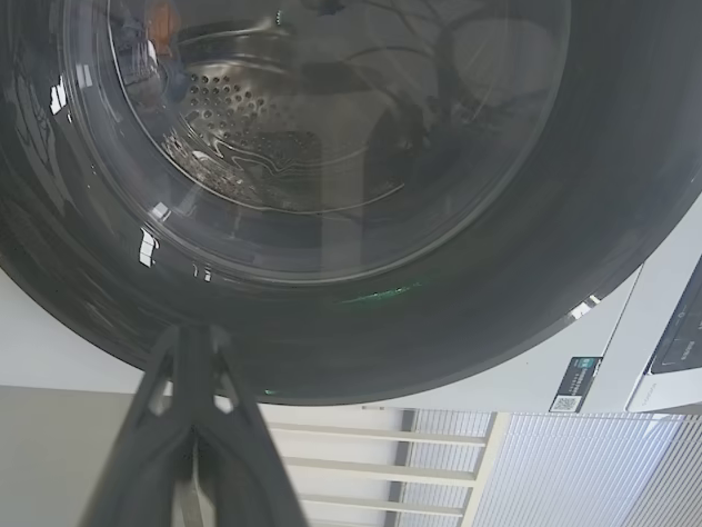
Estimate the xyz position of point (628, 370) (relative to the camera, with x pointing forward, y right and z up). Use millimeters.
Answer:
(479, 206, -81)

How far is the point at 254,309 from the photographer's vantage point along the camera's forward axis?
381 mm

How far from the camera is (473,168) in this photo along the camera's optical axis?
0.345 m

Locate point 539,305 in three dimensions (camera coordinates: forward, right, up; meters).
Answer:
(0.367, 0.110, -0.025)

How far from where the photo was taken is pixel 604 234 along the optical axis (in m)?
0.337

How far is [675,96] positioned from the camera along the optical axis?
28.7cm

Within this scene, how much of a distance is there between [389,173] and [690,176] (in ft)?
0.491

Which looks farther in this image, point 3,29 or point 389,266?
point 389,266

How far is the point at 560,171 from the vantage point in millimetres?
330

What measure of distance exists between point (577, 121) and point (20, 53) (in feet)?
0.998

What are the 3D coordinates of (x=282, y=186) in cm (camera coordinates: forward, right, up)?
(37.2, -4.6, 5.3)

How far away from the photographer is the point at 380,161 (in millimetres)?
359

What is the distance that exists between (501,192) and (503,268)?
0.048 metres

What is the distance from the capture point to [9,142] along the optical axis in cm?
28.2

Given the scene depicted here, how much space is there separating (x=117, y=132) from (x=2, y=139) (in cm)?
7.5

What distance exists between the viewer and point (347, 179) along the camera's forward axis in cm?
36.7

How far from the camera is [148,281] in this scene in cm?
36.2

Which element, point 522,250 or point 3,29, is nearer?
point 3,29

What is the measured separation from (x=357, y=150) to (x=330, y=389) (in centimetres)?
16.9

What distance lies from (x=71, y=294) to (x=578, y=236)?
310 mm

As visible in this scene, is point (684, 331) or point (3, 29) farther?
point (684, 331)
